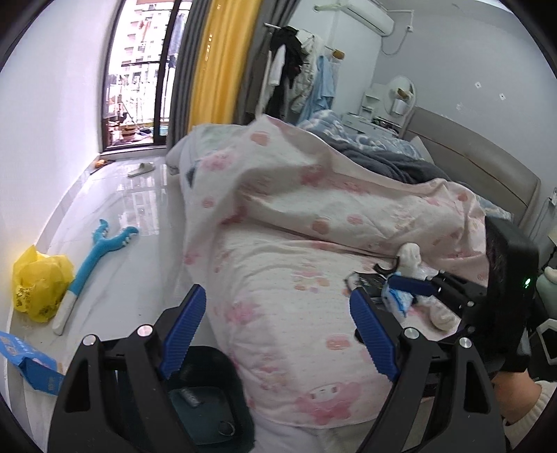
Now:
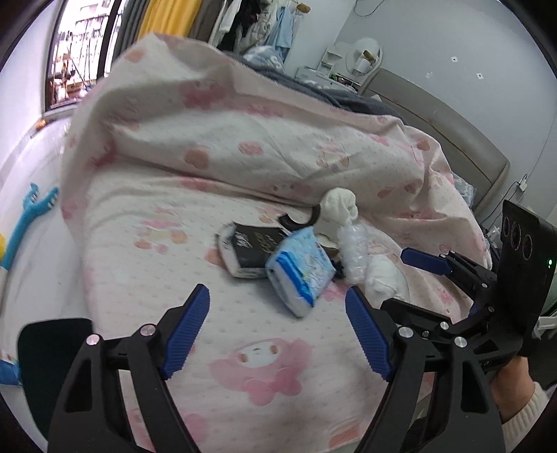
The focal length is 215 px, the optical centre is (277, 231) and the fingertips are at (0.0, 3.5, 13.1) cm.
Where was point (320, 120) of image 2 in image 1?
[393, 193]
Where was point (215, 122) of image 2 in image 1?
[327, 199]
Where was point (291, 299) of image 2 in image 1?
[395, 312]
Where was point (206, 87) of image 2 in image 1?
[317, 170]
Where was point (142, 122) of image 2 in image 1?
[272, 195]
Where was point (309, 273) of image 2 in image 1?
[402, 298]
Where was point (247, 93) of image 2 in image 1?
[342, 173]
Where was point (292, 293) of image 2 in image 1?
[396, 309]
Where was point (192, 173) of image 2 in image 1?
[314, 236]
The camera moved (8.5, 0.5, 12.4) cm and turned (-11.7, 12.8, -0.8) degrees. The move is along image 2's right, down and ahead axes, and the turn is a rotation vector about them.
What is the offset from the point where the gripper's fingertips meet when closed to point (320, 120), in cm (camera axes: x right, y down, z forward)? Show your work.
Match in image 1: (393, 193)
Lens distortion: too large to triangulate
Depth by eye ~ 27.4 cm
Right of the camera ~ 6.3 cm
Down from the camera ~ -15.8 cm
From the fingertips = (right, down, depth) - fingertips = (6.3, -15.8, 27.4) - (0.0, 3.5, 13.1) = (6.3, -19.3, 14.3) cm
Would closing now pinch that exact spot? no
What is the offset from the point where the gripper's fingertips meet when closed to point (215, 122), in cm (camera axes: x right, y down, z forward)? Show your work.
Match in image 1: (327, 199)
Lens distortion: too large to triangulate
Depth by eye ~ 23.2 cm
Right of the camera ~ -7.6 cm
Down from the camera ~ -13.3 cm
From the fingertips = (right, down, depth) - fingertips = (-7.6, -13.3, 23.2) - (0.0, 3.5, 13.1) = (-7.6, -16.8, 10.1) cm
Would closing now pinch that exact spot? no
